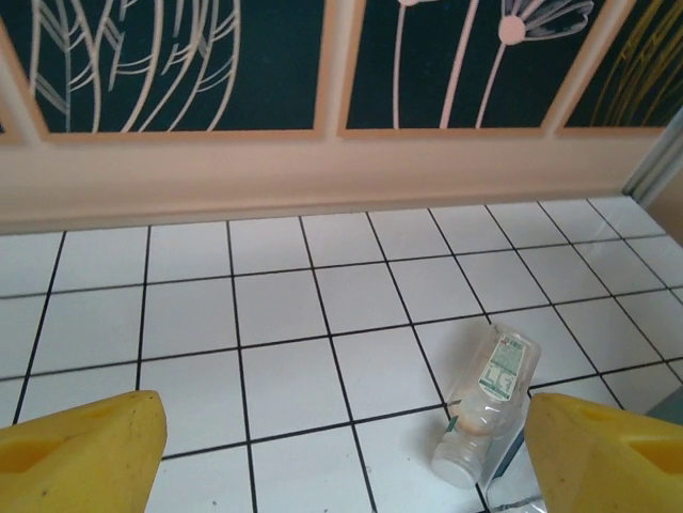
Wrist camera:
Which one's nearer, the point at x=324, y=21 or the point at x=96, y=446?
the point at x=96, y=446
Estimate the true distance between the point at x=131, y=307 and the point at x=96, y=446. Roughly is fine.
17 inches
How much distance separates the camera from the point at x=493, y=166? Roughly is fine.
26 inches
